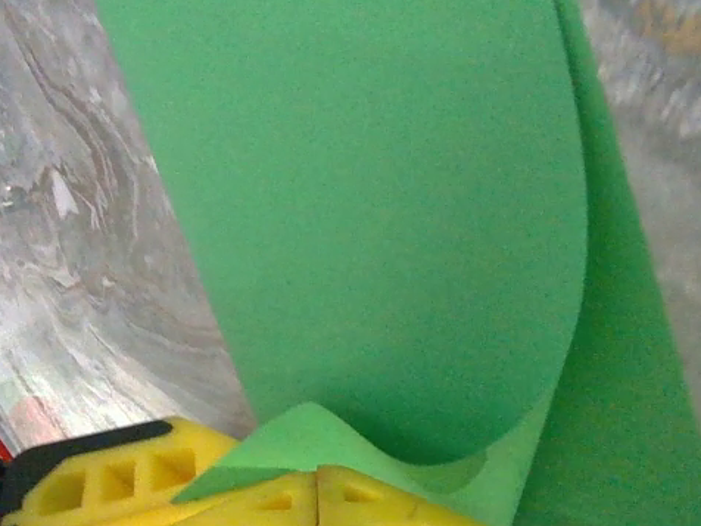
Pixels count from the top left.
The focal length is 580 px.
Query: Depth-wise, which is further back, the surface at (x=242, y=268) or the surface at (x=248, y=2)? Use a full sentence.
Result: Between the surface at (x=242, y=268) and the surface at (x=248, y=2), the object deeper in the scene is the surface at (x=242, y=268).
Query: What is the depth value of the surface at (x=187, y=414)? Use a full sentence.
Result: In this image, the depth of the surface at (x=187, y=414) is roughly 174 mm.
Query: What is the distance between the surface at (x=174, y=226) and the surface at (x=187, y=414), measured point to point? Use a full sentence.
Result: distance from the surface at (x=174, y=226) to the surface at (x=187, y=414) is roughly 63 mm
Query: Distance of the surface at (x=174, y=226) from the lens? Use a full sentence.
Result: Along the camera's viewing axis, the surface at (x=174, y=226) is 146 mm out.
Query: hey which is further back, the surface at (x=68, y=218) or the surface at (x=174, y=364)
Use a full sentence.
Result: Ranking the surface at (x=68, y=218) and the surface at (x=174, y=364) by depth, the farther comes out as the surface at (x=68, y=218).
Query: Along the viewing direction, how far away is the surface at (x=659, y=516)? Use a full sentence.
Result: The image puts the surface at (x=659, y=516) at a depth of 75 mm.
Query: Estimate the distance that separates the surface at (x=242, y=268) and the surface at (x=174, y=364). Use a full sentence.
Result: A straight line from the surface at (x=242, y=268) to the surface at (x=174, y=364) would be 59 mm long.
